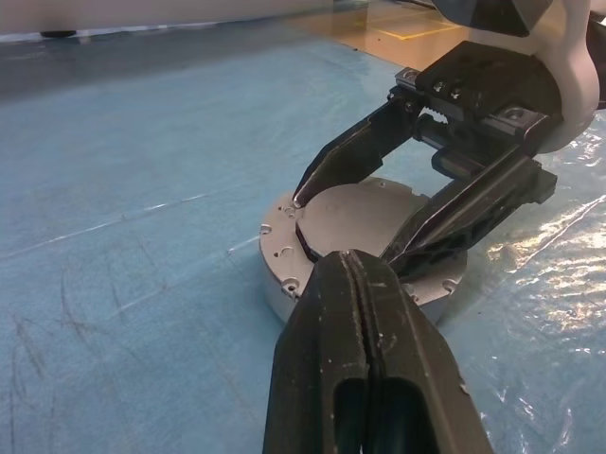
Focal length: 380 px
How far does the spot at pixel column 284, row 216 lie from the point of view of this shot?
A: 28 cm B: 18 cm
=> B
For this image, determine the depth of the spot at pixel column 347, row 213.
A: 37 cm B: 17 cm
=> B
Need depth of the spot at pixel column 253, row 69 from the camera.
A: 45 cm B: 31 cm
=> A
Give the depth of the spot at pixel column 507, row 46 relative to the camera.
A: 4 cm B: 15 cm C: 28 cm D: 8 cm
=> B
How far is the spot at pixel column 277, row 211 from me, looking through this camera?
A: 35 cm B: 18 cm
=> B
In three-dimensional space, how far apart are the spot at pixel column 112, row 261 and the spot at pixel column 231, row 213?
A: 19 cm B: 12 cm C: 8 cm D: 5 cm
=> C
